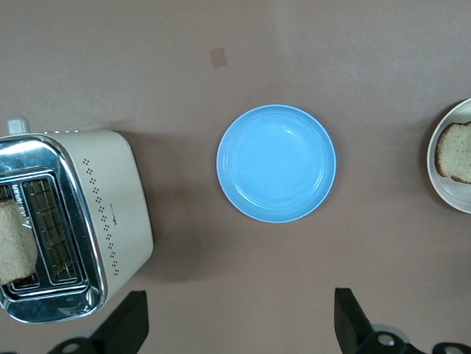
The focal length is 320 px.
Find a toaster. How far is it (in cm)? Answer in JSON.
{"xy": [73, 183], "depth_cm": 38.7}
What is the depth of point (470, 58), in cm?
50.3
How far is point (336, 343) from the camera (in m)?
0.604
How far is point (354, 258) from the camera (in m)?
0.572
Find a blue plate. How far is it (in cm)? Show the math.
Location: (275, 164)
Opposite edges: (217, 163), (335, 163)
Size in the image = 335 - 217 = 118 px
Actual size ~ 19.8 cm
Depth = focal length * actual size / size in the image = 320 * 19.8 / 118 = 53.7 cm
